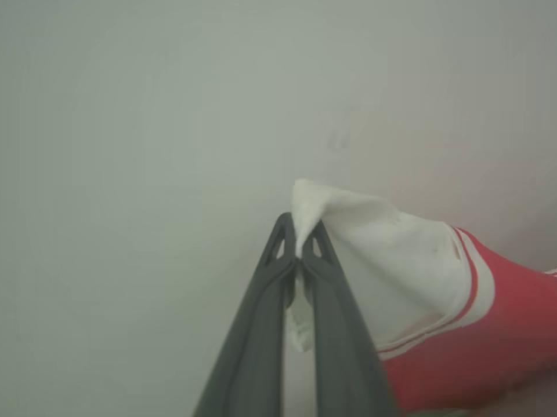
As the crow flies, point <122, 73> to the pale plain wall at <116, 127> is 3.9 cm.
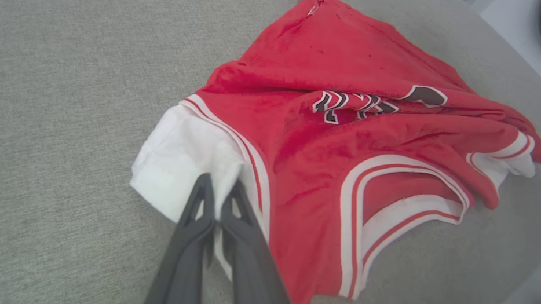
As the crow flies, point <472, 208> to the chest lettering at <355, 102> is 15.5 cm.
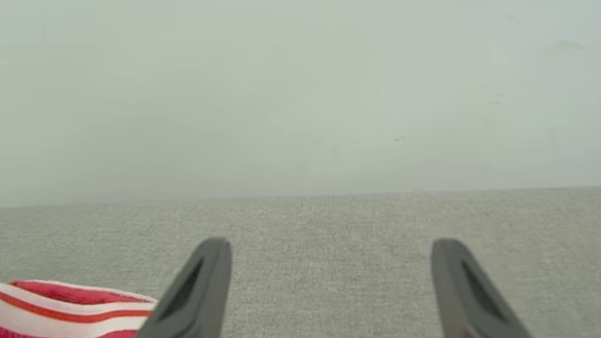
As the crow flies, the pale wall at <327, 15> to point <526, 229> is 29.2 cm.
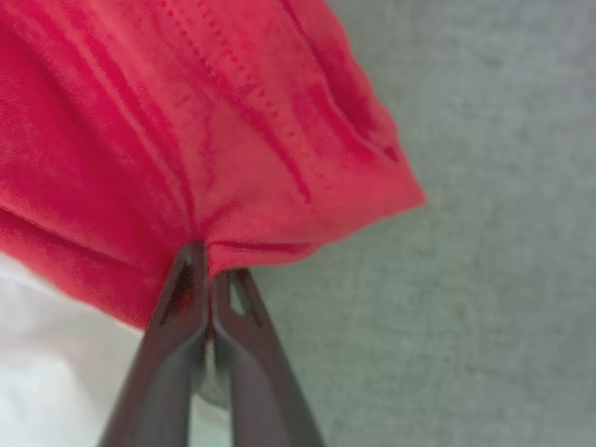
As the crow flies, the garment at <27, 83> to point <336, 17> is 6.0 cm.
